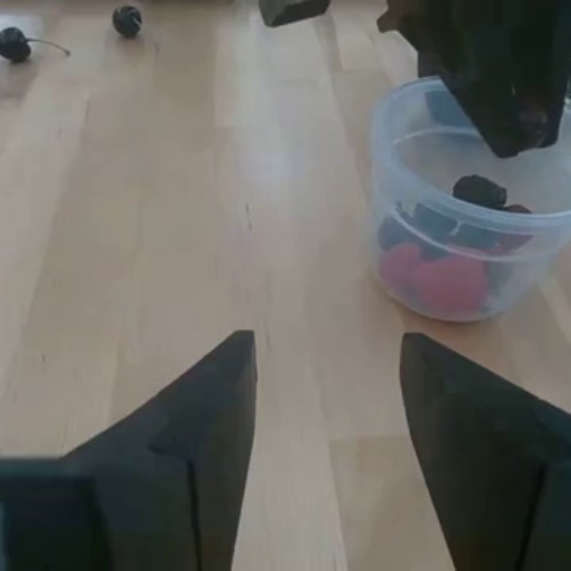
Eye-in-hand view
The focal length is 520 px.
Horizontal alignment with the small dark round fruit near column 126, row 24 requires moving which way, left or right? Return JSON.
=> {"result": "left"}
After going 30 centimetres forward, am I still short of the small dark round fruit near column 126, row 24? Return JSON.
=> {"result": true}
